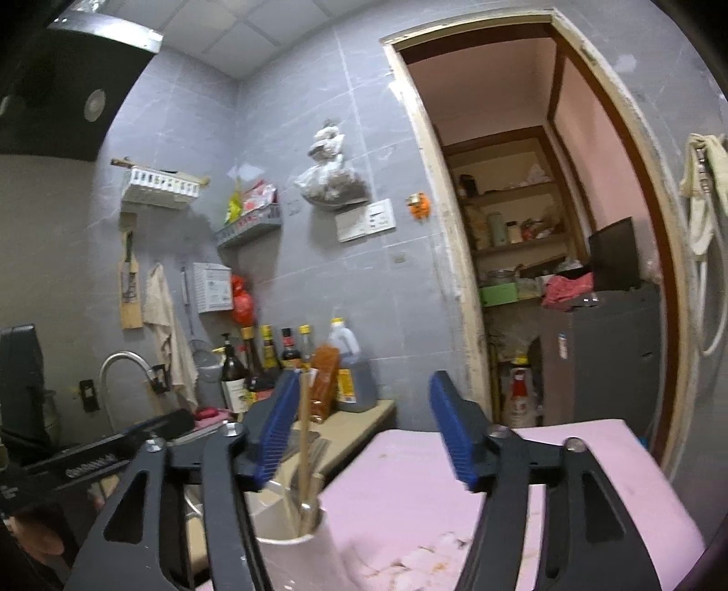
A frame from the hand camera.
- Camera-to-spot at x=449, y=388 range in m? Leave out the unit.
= 0.111
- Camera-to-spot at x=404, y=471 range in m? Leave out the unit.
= 0.371
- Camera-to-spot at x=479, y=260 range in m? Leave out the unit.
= 1.824
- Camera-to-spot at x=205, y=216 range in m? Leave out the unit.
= 0.877
